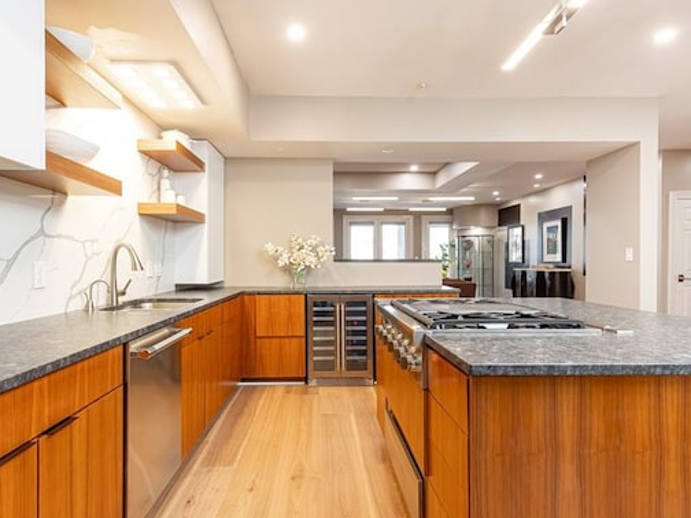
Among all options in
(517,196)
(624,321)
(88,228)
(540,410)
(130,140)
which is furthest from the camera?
(517,196)

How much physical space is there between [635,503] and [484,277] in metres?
9.62

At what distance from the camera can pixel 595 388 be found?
1.09 m

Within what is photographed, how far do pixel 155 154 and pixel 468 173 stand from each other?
4.52 metres

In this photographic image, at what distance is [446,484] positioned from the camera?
1284mm

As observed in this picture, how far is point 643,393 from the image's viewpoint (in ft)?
3.60

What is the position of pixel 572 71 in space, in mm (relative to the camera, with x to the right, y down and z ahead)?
(1756, -1452, 3205)

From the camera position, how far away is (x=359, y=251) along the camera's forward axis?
11.1 metres

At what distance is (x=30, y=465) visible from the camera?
1.06 meters

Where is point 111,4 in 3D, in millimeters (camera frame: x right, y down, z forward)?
(-951, -1035, 1644)

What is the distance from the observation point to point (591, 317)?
6.42ft

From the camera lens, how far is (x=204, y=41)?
7.01ft

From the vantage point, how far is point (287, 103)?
362 cm

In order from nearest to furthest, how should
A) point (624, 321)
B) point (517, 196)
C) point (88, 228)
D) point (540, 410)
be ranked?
point (540, 410), point (624, 321), point (88, 228), point (517, 196)

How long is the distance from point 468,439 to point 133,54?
7.46ft

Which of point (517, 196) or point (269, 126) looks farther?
point (517, 196)

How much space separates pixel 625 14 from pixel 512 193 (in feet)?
21.3

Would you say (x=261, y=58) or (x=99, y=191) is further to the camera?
(x=261, y=58)

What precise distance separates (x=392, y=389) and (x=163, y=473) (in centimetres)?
116

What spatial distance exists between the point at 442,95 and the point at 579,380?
313cm

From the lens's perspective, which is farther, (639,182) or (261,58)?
(639,182)

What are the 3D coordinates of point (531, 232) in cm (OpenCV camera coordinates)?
(394, -57, 885)

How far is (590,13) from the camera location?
2.43 m
